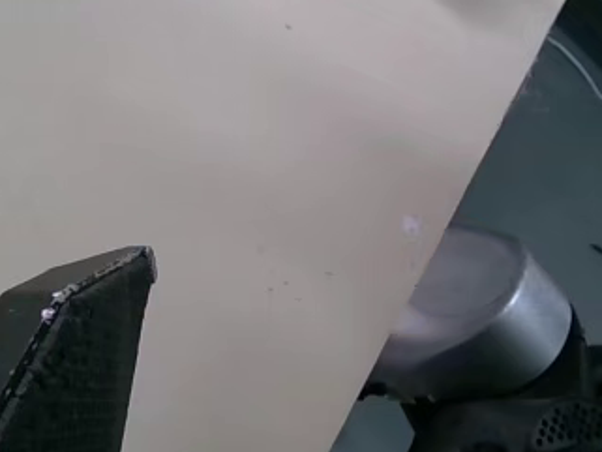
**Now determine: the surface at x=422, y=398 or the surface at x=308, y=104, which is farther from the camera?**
The surface at x=422, y=398.

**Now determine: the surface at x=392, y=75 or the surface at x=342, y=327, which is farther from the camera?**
The surface at x=392, y=75.

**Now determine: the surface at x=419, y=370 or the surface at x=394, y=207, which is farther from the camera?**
The surface at x=419, y=370.

